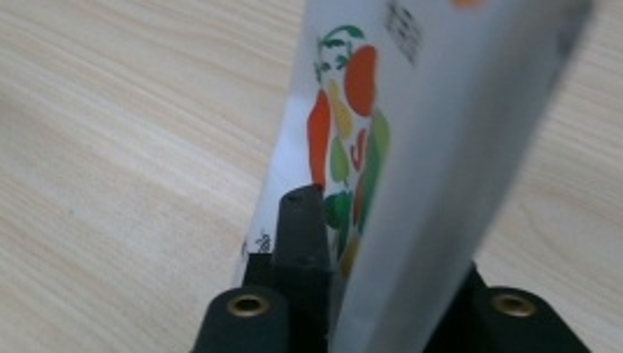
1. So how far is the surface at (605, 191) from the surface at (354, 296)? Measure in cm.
16cm
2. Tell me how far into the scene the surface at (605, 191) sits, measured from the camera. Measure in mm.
190mm
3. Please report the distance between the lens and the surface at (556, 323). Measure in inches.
3in
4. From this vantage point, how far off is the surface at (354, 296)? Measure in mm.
70mm
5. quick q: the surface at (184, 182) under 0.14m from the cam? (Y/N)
N
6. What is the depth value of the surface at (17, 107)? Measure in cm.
19cm
